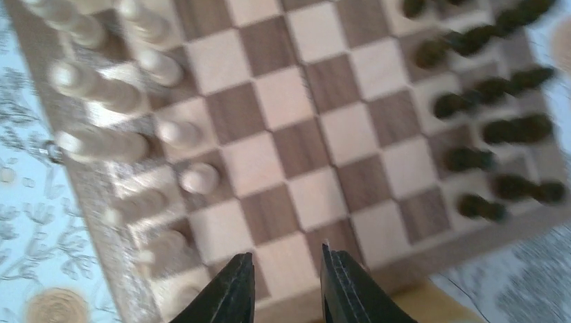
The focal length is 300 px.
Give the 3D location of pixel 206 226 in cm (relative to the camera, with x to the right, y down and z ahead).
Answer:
(-4.5, 3.7, 17.0)

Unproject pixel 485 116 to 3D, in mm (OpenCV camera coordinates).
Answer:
(123, -28, 181)

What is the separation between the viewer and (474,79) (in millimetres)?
180

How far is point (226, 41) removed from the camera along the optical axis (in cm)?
16.9

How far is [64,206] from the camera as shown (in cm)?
18.9

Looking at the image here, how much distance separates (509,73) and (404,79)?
69mm

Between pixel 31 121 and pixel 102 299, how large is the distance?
0.121m

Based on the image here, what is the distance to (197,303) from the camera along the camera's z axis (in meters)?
0.062

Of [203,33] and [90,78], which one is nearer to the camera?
[90,78]

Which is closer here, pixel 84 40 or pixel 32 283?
pixel 84 40

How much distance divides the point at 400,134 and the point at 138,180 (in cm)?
15.4

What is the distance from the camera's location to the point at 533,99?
183 mm

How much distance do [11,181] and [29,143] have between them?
0.085 ft

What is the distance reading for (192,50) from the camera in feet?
0.552

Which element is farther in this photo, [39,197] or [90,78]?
[39,197]

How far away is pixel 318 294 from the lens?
175 millimetres

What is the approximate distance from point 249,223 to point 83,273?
11.6 centimetres

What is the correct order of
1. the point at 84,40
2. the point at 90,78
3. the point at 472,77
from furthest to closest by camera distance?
1. the point at 472,77
2. the point at 84,40
3. the point at 90,78

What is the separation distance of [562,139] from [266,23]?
0.225 m

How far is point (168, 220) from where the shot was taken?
0.555ft

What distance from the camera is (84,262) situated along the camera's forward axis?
7.48 inches

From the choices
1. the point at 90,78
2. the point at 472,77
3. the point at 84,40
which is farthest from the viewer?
the point at 472,77

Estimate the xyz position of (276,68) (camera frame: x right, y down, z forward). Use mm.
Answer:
(-5, -53, 171)
